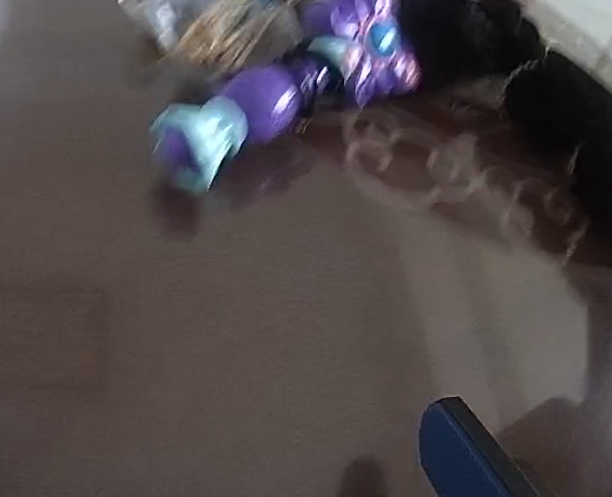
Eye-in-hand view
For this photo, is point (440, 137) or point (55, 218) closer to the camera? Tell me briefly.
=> Comparing how far point (440, 137) and point (55, 218) are from the camera, the nearer is point (55, 218).
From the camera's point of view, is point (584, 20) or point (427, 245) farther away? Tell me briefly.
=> From the camera's viewpoint, the farther of point (427, 245) and point (584, 20) is point (584, 20).
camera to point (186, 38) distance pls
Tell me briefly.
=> The range from the camera to point (186, 38) is 17.5 cm.
